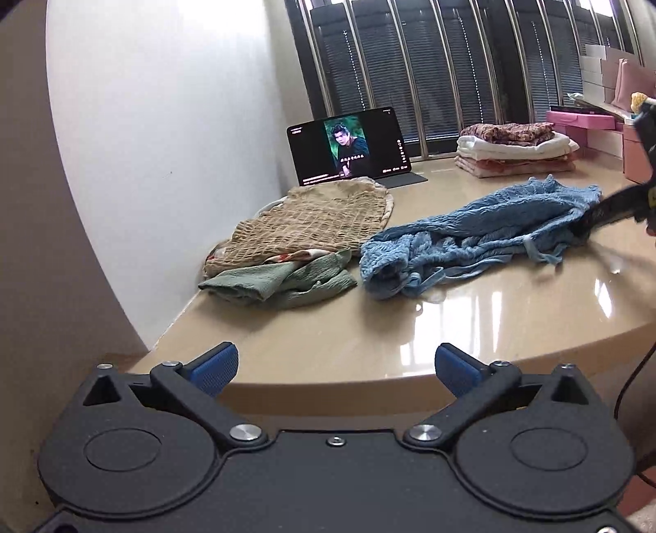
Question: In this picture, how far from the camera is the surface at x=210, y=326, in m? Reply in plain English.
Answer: The surface at x=210, y=326 is at a depth of 0.303 meters.

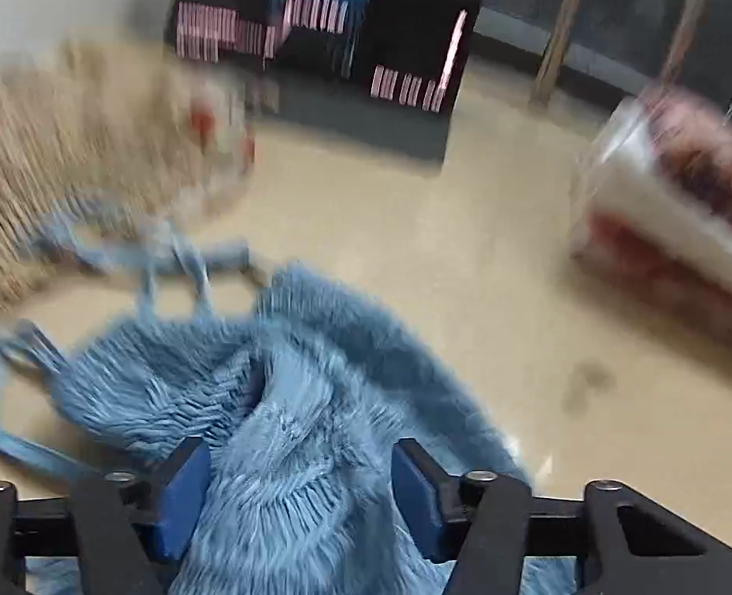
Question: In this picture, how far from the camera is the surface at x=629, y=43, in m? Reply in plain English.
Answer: The surface at x=629, y=43 is at a depth of 0.564 meters.

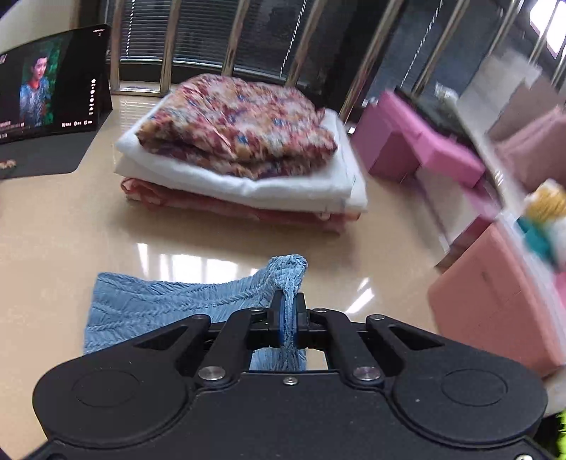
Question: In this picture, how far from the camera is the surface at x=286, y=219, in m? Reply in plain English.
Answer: The surface at x=286, y=219 is at a depth of 0.291 meters.

